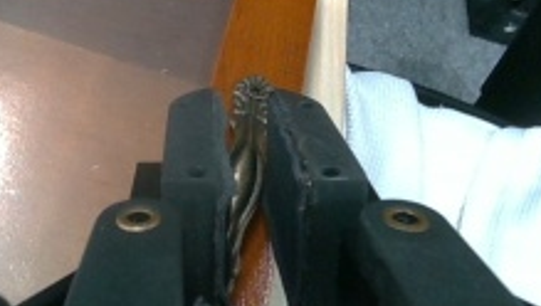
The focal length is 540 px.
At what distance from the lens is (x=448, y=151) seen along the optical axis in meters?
0.292

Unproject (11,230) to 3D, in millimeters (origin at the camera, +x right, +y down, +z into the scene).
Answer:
(-71, 22, 139)

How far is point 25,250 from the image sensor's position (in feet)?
0.450

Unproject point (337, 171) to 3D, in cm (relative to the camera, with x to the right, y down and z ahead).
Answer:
(0.9, 0.2, 8.0)

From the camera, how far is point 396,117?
0.290 m

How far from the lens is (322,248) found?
8.1 cm

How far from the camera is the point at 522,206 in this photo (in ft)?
0.893

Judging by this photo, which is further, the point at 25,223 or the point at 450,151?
the point at 450,151

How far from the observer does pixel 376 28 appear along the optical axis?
4.124ft

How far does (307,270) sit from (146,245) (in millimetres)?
27

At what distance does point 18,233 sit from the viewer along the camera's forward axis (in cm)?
14.0

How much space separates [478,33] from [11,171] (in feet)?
4.460

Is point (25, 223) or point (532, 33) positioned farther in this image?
point (532, 33)

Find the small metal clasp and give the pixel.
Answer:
(248, 129)

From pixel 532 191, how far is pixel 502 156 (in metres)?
0.024

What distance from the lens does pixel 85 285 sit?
0.197 feet
